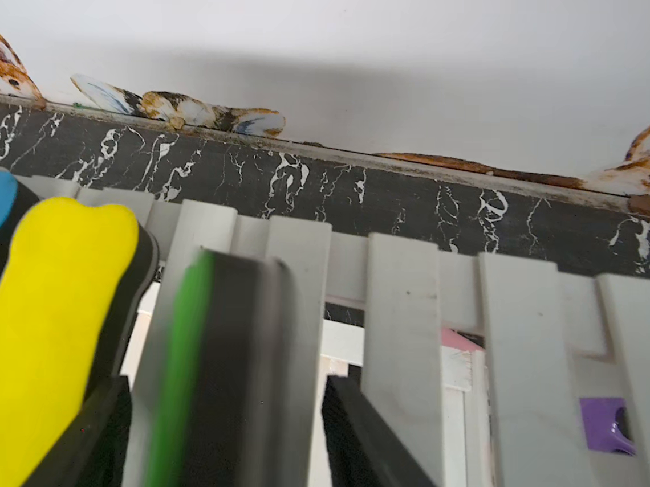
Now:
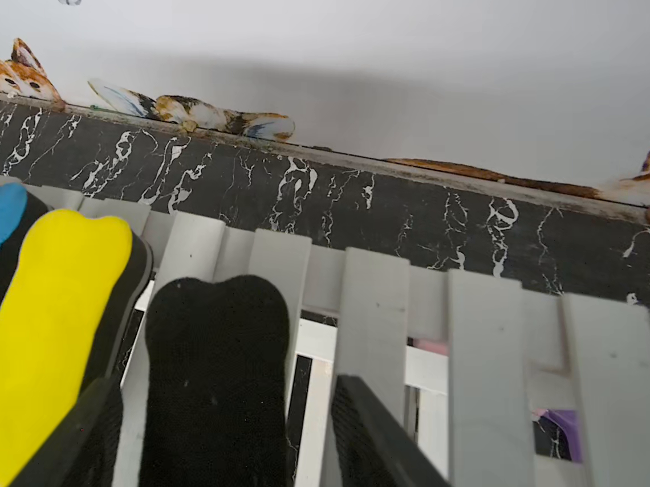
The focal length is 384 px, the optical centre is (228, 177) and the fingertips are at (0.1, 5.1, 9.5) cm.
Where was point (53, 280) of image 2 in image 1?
[49, 275]
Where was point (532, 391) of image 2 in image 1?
[576, 379]
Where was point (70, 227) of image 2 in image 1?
[67, 216]
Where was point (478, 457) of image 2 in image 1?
[528, 453]
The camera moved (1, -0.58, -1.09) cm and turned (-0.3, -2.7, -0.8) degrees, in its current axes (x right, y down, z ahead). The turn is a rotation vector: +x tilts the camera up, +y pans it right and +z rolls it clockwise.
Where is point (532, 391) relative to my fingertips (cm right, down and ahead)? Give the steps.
In image 1: (576, 379)
Lens distortion: small
Without the rotation = (576, 379) rotated by (0.3, 2.7, 0.8) degrees = (606, 391)
Shift in x = 606 − 532 = 74 px
Pixels from centre = 606 − 228 = 378 px
Depth = (focal length × move right − pixels from centre × move ahead) / shift = (384 × 1 − 378 × (-1.09)) / 74 = (384 − (-412.02)) / 74 = 796.02 / 74 = 10.8 cm
Right of the camera ≈ 8.6 cm
Down from the camera ≈ 5.6 cm
From the fingertips = (right, down, depth) − fingertips = (8.6, 5.6, 10.8) − (0.1, 5.1, 9.5) = (8.5, 0.5, 1.3) cm
Is that point where the fingertips would close? no
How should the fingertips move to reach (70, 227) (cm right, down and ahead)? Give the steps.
In image 1: (67, 216)
Lens distortion: small
Without the rotation = (67, 216) rotated by (0.3, 2.7, 0.8) degrees = (87, 211)
Shift in x = 87 − 70 = 17 px
Pixels from centre = 87 − 228 = -141 px
Depth = (focal length × move right − pixels from centre × move ahead) / shift = (384 × 1 − (-141) × (-1.09)) / 17 = (384 − 153.69) / 17 = 230.31 / 17 = 13.5 cm
Right of the camera ≈ -5.6 cm
Down from the camera ≈ 1.6 cm
From the fingertips = (right, down, depth) − fingertips = (-5.6, 1.6, 13.5) − (0.1, 5.1, 9.5) = (-5.7, -3.5, 4.0) cm
Is that point where the fingertips would close? no
